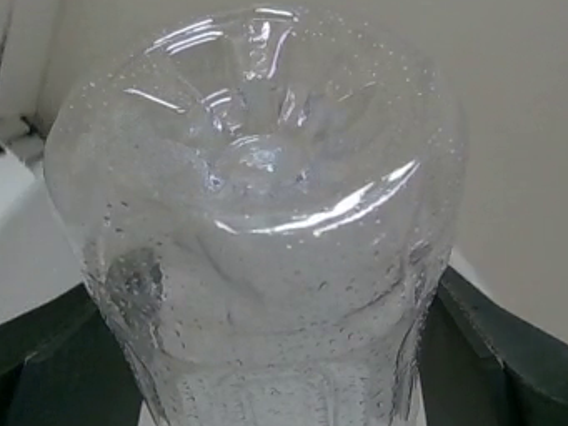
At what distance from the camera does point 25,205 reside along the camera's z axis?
1.856ft

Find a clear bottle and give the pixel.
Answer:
(262,288)

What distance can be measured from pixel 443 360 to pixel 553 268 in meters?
0.361

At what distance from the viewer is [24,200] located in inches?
22.34

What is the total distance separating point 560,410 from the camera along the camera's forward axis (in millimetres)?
61

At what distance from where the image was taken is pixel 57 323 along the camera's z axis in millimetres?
102

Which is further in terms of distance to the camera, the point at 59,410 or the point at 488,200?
the point at 488,200

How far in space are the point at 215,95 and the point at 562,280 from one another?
0.358 meters

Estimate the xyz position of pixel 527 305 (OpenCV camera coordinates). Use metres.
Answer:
(0.174, 0.066, 0.463)

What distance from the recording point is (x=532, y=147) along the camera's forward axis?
0.412 m

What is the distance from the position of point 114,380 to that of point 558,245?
378mm

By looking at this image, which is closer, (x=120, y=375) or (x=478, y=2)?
(x=120, y=375)

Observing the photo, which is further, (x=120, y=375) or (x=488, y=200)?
(x=488, y=200)

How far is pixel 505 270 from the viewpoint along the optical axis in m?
0.461

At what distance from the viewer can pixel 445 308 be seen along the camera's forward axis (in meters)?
0.111

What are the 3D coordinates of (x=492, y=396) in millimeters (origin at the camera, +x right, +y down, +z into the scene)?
(26, 23, 82)

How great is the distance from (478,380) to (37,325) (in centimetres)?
6.6

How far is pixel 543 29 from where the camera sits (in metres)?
0.378
